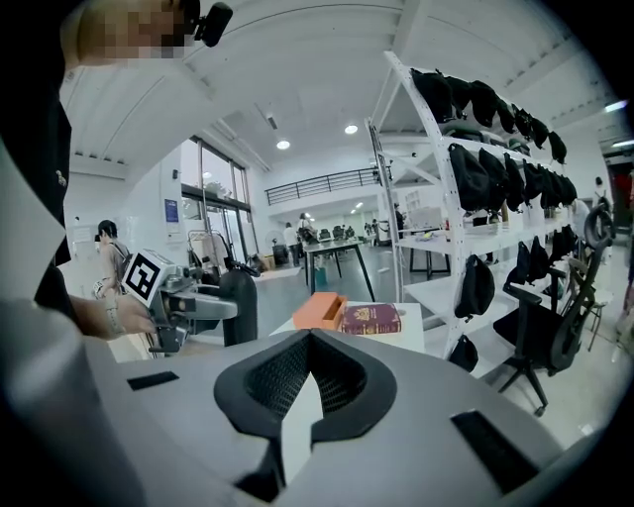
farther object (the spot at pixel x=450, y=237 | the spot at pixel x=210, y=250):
The spot at pixel x=210, y=250
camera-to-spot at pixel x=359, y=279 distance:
2.6 m
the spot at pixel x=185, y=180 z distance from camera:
3.1 m
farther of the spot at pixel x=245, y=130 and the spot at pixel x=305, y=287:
The spot at pixel x=245, y=130
